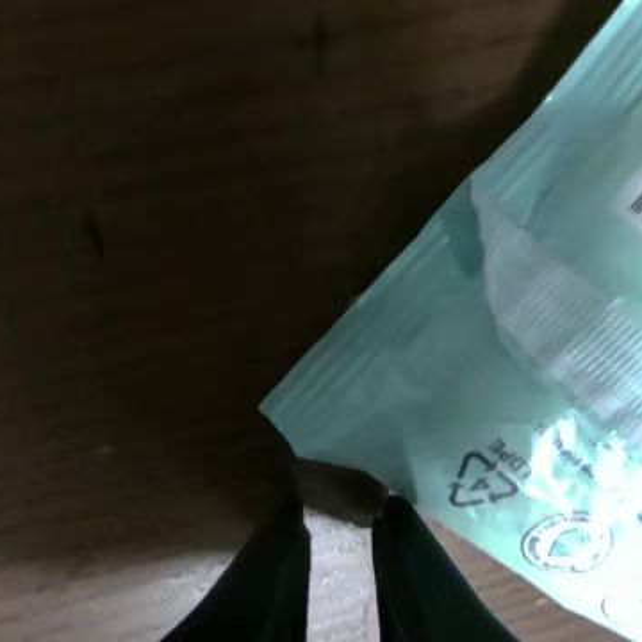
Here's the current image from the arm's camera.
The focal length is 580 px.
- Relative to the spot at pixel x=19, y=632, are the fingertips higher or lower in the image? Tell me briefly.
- The fingertips are higher in the image.
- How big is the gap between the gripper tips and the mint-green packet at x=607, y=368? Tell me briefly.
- My estimate: 52 millimetres.
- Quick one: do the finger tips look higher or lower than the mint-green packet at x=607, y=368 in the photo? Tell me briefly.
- The finger tips are lower in the photo.
